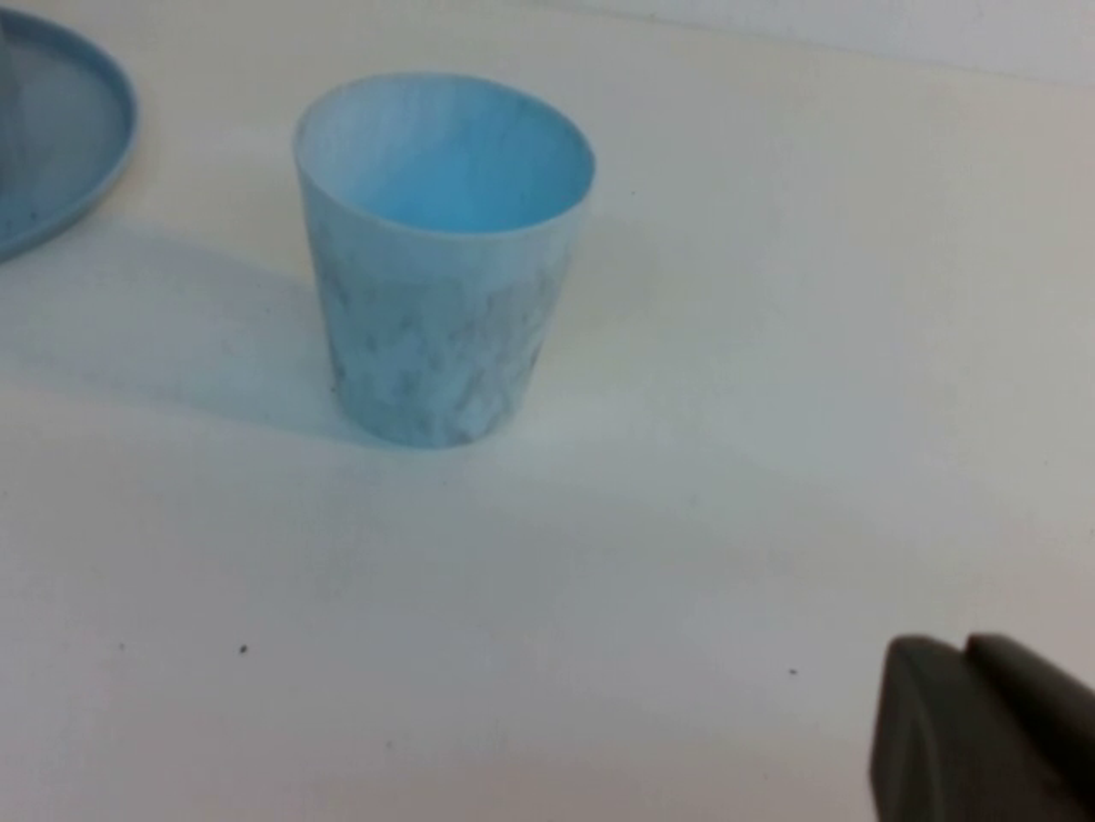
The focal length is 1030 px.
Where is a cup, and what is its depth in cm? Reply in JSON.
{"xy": [438, 257], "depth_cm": 25.9}
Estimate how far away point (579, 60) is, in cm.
50.6
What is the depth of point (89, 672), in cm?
25.2
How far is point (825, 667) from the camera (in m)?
0.287
